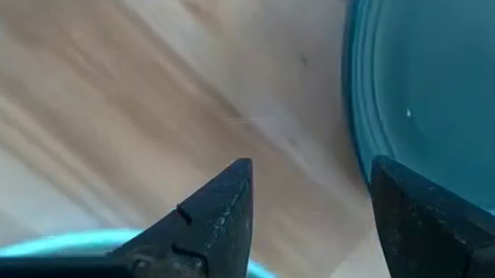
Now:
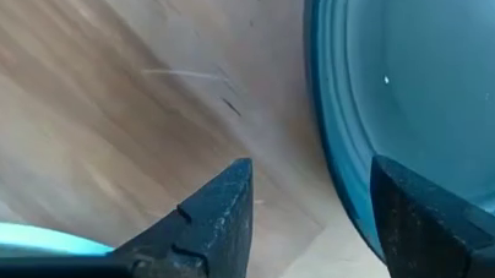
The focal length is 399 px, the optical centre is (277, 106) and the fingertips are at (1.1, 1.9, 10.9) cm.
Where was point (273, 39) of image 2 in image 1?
[319, 92]
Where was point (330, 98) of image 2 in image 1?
[361, 120]
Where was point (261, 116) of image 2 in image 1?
[314, 147]
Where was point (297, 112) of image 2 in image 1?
[340, 142]
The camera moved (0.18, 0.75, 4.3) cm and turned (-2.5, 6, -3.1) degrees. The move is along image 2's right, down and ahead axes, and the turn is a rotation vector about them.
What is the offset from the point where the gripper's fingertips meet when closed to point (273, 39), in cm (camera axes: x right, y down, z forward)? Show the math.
Same point in image 1: (319, 92)
Lens distortion: small
With the camera's turn undone = (319, 92) rotated by (2.5, -6, 3.1) degrees = (278, 76)
Shift in y = 76 - 39 = 37 px
Pixels from centre = 76 - 106 = -30 px
Depth = (focal length * move down - pixels from centre * move ahead) / shift = (399 * 0.75 - (-30) * 4.3) / 37 = (299.25 - (-129)) / 37 = 428.25 / 37 = 11.6 cm
Right of the camera = (x - centre x) * depth / focal length = (273 - 277) * 11.6 / 399 = -0.1 cm
Down from the camera = (y - centre y) * depth / focal length = (39 - 106) * 11.6 / 399 = -1.9 cm
Offset = (right, down, depth) - fingertips = (-0.1, -1.9, 11.6) - (1.1, 1.9, 10.9) = (-1.2, -3.8, 0.7) cm
Between the fingers? no
